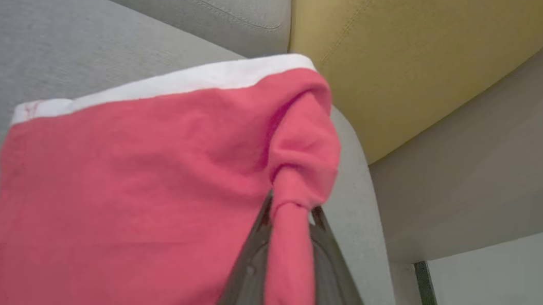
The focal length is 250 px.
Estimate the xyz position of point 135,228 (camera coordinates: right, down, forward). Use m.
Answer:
(-0.072, 0.040, 0.135)

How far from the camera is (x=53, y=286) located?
11.9cm

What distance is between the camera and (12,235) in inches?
5.09

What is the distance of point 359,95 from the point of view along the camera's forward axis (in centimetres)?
43.3

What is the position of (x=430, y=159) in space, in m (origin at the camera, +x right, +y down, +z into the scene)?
(0.324, 0.013, 0.493)

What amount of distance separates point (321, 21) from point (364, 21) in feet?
0.290

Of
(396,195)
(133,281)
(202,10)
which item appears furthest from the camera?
(396,195)

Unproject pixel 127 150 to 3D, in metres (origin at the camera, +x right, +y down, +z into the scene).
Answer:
(-0.083, -0.001, 0.153)

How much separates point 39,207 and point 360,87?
16.38 inches

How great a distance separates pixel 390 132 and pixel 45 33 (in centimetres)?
50.8

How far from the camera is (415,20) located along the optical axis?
33.2 centimetres

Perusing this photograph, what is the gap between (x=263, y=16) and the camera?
45.9 centimetres

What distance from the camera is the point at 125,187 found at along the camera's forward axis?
0.144 metres

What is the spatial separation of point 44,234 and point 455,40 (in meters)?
0.476

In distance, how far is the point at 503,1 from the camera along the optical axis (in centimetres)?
30.5

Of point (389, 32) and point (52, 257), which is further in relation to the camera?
point (389, 32)

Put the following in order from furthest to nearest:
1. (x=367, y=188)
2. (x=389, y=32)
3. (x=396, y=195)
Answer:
(x=396, y=195), (x=389, y=32), (x=367, y=188)

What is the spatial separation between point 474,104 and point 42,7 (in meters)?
0.609

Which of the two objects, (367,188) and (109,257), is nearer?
(109,257)

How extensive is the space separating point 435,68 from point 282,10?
11.85 inches

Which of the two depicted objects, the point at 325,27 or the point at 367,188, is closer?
the point at 367,188

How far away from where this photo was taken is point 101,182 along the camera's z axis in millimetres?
143

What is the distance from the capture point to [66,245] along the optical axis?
0.129 meters
